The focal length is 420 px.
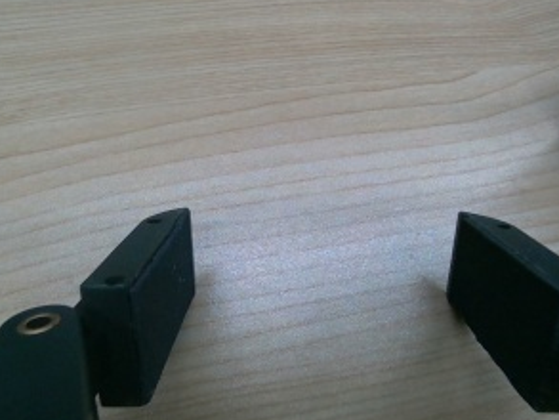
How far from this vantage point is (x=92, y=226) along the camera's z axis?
119 mm

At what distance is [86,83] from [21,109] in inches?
0.90

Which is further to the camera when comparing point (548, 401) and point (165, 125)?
point (165, 125)

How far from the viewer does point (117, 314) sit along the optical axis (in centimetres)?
6.7

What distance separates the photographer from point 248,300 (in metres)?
0.108

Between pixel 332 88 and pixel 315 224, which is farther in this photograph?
pixel 332 88

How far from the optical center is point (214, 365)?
0.100m

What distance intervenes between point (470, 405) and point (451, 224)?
0.048 metres

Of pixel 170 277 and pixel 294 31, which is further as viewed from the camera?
pixel 294 31

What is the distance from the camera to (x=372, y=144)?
0.133m

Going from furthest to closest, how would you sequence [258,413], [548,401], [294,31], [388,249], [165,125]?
[294,31], [165,125], [388,249], [258,413], [548,401]

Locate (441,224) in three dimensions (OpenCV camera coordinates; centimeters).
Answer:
(4.7, 0.4, 11.9)

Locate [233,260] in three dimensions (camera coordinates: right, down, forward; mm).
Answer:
(-13, 14, 114)

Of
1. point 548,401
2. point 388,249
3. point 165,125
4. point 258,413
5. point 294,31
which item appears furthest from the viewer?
point 294,31

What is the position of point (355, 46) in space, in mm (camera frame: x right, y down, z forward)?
(29, -61, 155)

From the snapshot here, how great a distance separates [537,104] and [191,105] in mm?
118

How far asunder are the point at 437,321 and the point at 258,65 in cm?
10.4

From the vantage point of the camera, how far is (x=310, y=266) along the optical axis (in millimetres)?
113

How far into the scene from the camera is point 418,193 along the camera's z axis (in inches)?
4.89

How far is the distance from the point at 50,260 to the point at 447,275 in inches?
4.27

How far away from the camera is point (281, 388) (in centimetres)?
9.8

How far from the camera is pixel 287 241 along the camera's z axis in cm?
11.7

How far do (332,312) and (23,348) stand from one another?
70 millimetres
